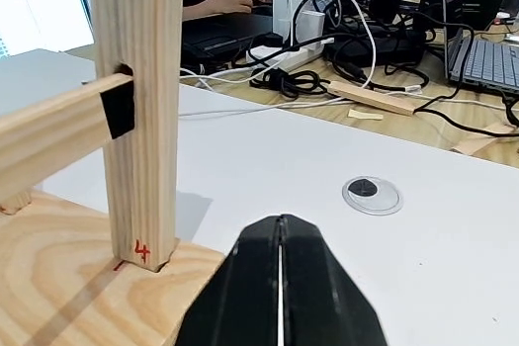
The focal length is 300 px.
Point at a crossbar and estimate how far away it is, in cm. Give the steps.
Pixel: (32, 146)
Endpoints: (22, 109), (58, 170)
Size in pixels = √((58 - 22)² + (170 - 109)²) = 71 px
Physical size ≈ 2.6 cm
Depth = focal length · physical size / size in pixels = 300 · 2.6 / 71 = 11.0 cm
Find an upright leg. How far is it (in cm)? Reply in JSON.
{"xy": [138, 97], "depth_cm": 14.8}
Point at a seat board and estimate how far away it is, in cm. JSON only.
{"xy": [61, 315], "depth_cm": 17.9}
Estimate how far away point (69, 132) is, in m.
0.123
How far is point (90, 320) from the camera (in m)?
0.177
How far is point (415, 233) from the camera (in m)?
0.257
